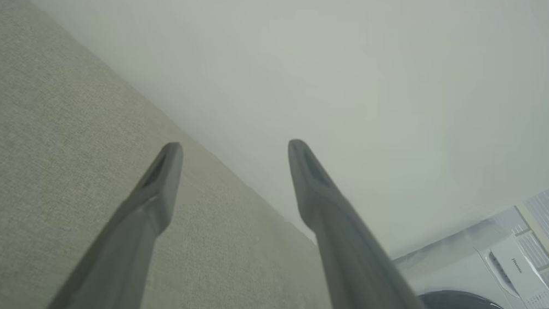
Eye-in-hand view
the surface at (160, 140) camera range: 35 centimeters
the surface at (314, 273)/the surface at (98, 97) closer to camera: the surface at (98, 97)
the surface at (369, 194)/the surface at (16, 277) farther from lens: the surface at (369, 194)
